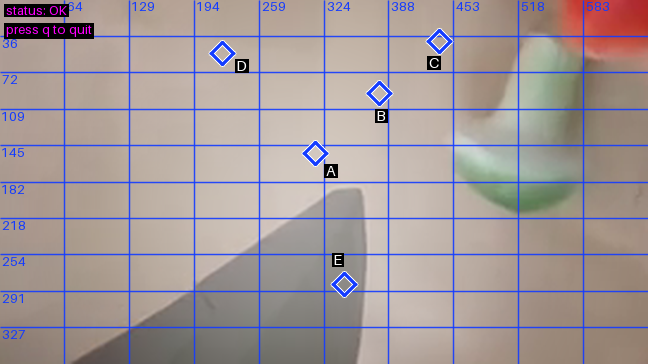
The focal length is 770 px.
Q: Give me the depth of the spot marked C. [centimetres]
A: 15.9 cm
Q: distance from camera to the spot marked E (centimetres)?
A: 9.8 cm
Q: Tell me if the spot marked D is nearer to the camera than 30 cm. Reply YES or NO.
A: YES
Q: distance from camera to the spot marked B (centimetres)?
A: 16.9 cm
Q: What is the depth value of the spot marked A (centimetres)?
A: 18.2 cm
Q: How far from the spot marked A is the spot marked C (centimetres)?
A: 4.1 cm
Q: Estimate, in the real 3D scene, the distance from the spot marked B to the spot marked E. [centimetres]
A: 7.8 cm
